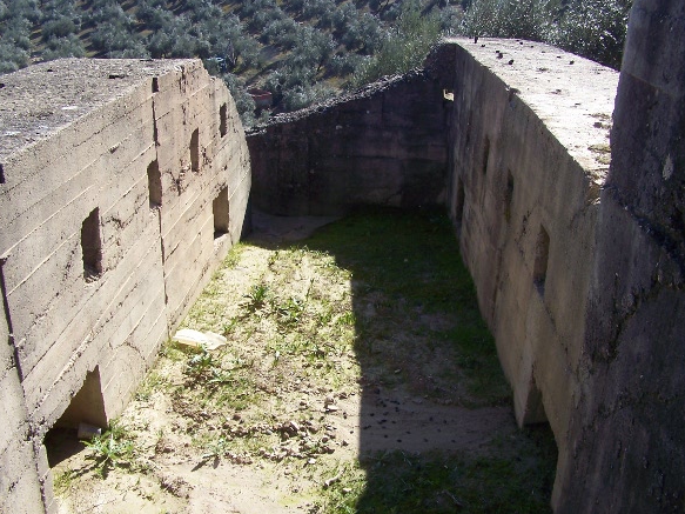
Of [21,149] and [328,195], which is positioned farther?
[328,195]

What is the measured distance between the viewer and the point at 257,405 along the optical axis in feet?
26.9

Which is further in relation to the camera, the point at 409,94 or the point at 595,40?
the point at 595,40

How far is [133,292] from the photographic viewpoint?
8.35 meters

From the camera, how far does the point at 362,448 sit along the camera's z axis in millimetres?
7489

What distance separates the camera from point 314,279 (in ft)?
37.9

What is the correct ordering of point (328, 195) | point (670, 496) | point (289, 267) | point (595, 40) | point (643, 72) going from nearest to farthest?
point (670, 496), point (643, 72), point (289, 267), point (328, 195), point (595, 40)

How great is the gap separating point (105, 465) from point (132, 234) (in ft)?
8.70

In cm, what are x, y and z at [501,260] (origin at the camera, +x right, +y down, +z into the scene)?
(200, 4, 896)

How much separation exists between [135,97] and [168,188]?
62.1 inches

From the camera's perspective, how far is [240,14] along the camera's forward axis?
32.9 m

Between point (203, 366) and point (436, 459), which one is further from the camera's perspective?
point (203, 366)

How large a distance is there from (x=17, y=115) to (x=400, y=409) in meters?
5.15

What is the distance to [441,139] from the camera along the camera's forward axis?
14.0 m

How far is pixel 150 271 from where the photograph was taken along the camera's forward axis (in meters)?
8.89

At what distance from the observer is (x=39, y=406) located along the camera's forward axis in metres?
6.20

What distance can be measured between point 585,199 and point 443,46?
886cm

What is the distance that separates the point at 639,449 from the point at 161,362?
21.4 feet

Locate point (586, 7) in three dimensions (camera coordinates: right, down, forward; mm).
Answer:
(6148, -6271, 17920)

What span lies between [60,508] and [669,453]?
211 inches

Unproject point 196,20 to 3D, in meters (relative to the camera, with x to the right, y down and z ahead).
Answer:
(-6.68, -10.83, 32.22)

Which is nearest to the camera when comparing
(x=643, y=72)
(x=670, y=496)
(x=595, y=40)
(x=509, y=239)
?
(x=670, y=496)

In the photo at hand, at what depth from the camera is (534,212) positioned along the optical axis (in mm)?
7386
